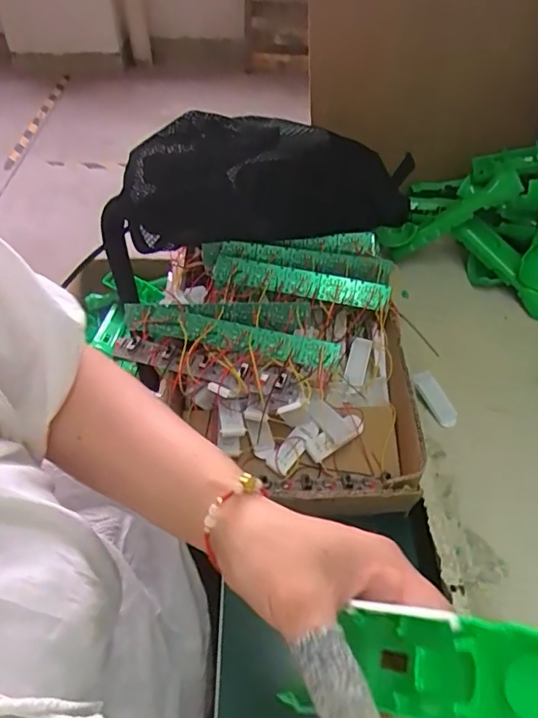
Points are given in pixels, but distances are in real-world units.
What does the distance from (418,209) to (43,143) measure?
3.541ft

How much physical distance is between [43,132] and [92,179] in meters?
0.174

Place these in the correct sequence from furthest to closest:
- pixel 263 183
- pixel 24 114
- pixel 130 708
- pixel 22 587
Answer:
pixel 24 114 → pixel 263 183 → pixel 130 708 → pixel 22 587

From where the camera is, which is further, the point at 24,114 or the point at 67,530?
the point at 24,114

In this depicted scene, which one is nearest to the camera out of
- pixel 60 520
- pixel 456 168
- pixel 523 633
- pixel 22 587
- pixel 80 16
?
pixel 523 633

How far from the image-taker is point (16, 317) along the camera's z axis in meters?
0.288

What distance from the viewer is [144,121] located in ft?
4.329

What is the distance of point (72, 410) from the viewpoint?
1.032ft

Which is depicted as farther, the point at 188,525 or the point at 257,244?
the point at 257,244

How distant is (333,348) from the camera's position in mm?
452

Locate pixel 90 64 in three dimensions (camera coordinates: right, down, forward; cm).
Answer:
(-43.0, -71.0, 131.5)

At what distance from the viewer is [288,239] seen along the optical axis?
0.491 metres

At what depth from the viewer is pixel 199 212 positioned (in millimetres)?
472

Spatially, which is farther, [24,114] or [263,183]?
[24,114]

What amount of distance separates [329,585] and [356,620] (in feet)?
0.085

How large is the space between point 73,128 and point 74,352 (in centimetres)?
124.7

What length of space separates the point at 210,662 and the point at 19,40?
1.333 meters

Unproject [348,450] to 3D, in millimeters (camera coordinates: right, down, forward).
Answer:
(68, 78, 470)

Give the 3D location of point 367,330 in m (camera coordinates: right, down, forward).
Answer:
(0.098, -0.028, 0.540)

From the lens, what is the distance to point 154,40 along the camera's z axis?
1.305m

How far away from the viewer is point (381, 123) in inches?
23.10

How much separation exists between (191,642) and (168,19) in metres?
1.289

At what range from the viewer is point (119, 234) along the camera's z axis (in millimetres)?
471
